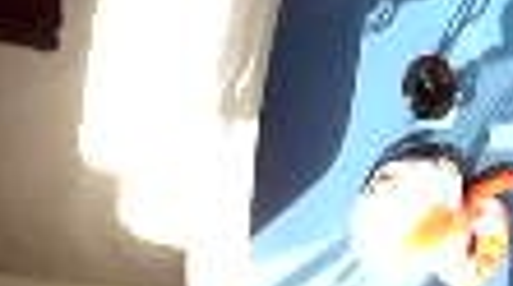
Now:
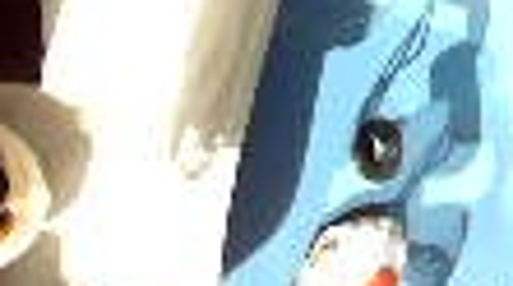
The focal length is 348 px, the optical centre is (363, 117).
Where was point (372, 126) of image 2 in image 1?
[422, 63]
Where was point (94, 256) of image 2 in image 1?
[153, 199]
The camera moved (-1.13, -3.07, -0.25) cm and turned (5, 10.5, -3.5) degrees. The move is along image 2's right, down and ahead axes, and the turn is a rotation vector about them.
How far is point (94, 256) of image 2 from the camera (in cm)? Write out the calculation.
Same point in image 1: (153, 199)
Lens distortion: too large to triangulate
Depth ≈ 21.0 cm
